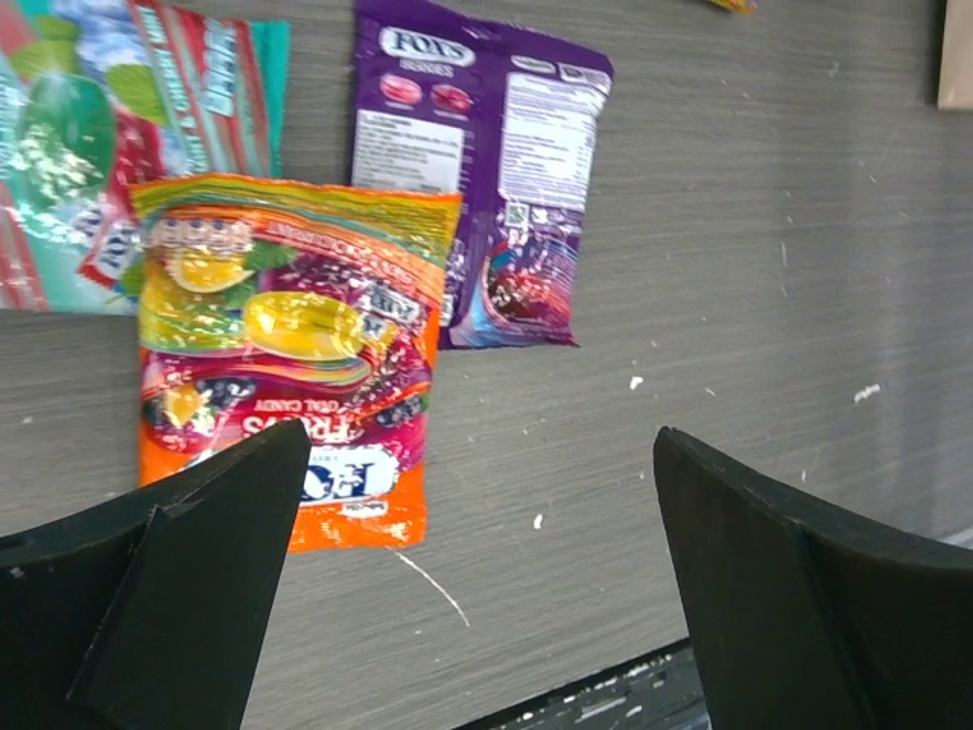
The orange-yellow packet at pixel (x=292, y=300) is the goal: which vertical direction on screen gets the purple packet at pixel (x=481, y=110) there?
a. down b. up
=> a.
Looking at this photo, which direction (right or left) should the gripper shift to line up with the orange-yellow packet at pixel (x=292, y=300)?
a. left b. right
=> a.
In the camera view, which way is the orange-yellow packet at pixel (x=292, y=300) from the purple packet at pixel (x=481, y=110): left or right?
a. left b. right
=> a.
